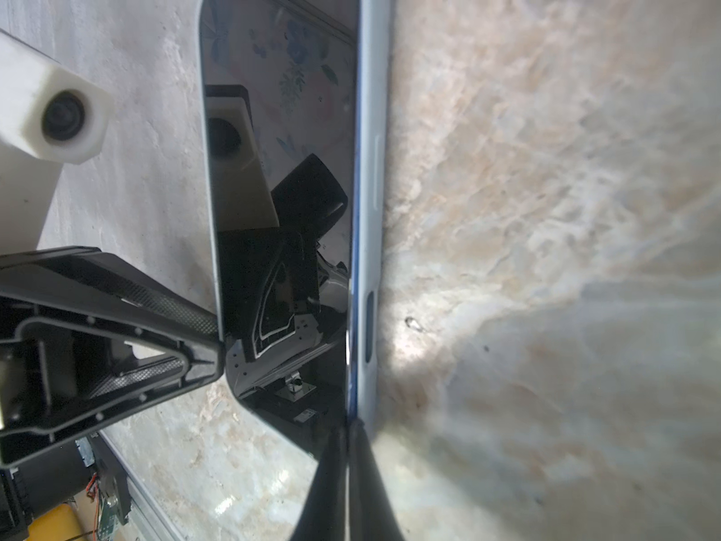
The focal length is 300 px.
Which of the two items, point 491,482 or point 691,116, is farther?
point 491,482

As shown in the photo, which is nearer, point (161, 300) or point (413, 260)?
point (413, 260)

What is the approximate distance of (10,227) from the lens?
11.5 centimetres

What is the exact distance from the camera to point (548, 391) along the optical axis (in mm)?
72

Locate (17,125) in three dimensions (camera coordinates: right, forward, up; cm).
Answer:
(-11.3, 9.5, 4.5)

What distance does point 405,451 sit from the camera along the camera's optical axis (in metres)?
0.099

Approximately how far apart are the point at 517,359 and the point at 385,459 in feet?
0.190

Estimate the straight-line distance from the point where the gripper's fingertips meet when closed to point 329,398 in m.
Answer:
0.015

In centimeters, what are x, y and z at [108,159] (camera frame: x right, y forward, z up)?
(-16.4, 19.1, 6.8)

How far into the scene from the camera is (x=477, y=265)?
3.00 inches

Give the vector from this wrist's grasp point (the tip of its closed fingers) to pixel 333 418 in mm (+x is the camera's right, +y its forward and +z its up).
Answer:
(-4, 7, 4)

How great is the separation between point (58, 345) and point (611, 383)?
173 millimetres

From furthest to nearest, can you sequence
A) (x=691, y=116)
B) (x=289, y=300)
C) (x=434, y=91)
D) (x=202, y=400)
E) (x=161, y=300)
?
(x=202, y=400)
(x=161, y=300)
(x=289, y=300)
(x=434, y=91)
(x=691, y=116)

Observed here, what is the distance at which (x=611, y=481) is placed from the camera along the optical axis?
0.226ft

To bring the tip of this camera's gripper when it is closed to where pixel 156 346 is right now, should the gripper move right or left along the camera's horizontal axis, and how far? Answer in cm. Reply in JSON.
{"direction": "left", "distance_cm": 7.3}

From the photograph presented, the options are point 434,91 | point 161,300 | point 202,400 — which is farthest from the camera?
point 202,400

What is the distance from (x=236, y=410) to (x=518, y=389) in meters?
0.137

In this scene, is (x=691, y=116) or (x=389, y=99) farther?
(x=389, y=99)

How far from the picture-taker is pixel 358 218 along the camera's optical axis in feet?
0.274

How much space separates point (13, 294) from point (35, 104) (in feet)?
0.195

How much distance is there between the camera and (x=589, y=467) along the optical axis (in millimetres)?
71

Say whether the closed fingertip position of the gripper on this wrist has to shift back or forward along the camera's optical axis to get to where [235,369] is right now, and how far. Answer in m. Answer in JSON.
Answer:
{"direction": "forward", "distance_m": 0.026}

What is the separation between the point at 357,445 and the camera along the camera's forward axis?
81 mm

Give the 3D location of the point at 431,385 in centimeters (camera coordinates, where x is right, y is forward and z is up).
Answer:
(2.0, 8.9, -3.1)

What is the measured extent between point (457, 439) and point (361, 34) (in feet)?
0.340

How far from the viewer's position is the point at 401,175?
0.271 ft

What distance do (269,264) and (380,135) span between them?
5.5cm
